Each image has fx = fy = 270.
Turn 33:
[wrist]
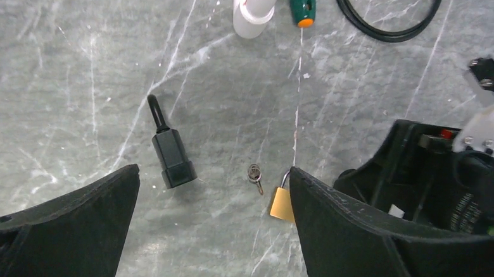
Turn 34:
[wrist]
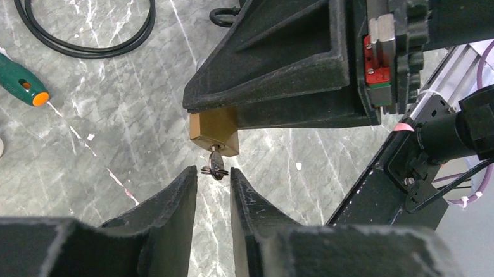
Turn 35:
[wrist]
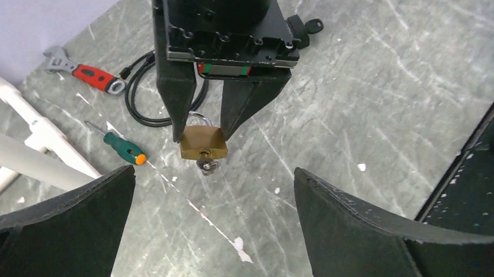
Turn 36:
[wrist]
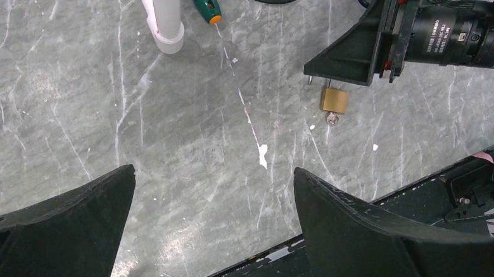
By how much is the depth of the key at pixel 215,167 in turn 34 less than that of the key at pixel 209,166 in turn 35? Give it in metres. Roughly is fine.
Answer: 0.07
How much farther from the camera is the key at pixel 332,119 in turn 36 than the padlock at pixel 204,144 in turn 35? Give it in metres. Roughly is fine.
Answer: 0.18
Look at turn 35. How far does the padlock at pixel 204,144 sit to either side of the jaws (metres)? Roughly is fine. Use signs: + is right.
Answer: -0.01
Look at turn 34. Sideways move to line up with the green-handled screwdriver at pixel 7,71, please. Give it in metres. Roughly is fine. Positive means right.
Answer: -0.20
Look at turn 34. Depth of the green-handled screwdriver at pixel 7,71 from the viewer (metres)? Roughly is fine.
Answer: 0.25
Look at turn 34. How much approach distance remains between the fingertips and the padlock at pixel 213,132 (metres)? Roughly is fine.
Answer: 0.01
